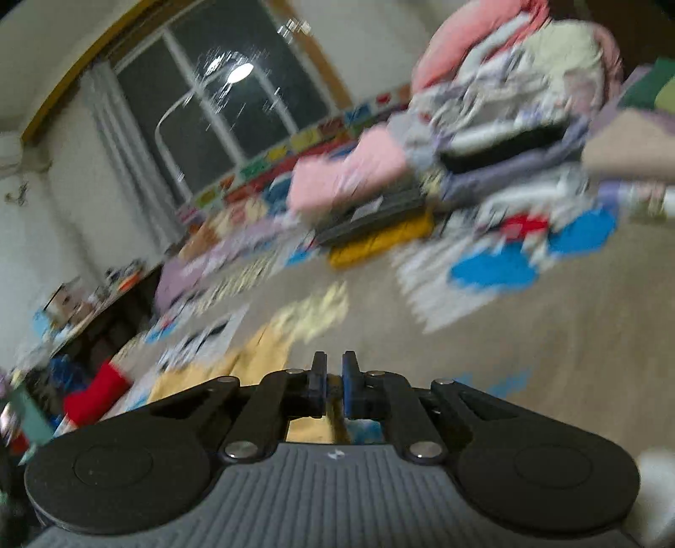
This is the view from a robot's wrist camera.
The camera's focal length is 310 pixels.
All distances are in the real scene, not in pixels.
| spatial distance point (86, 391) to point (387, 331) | 71.5 centimetres. |
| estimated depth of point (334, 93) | 160.0 centimetres. |
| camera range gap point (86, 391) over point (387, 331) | 23.2 centimetres. |
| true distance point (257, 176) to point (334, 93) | 67.4 centimetres. |
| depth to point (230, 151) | 170.6 centimetres. |
